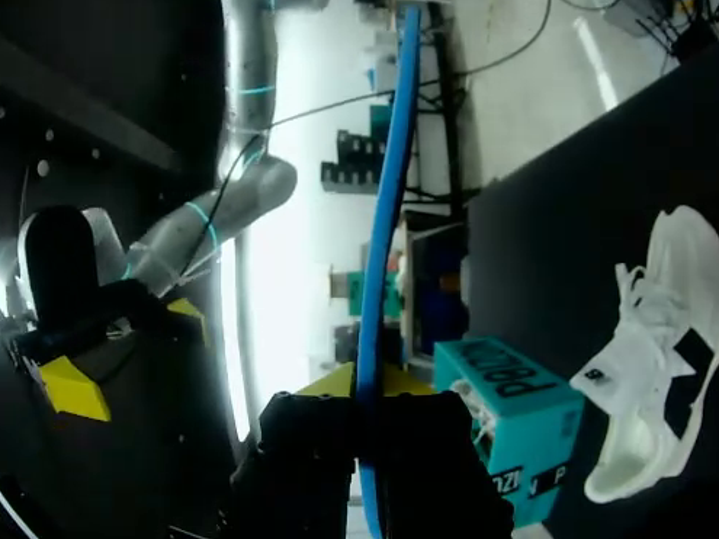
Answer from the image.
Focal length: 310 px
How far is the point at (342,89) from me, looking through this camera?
3.0 m
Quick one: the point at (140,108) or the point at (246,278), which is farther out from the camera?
the point at (246,278)
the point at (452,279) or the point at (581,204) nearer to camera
the point at (581,204)
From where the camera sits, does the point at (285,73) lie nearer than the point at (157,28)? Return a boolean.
false
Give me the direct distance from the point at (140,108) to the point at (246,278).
2.2 m
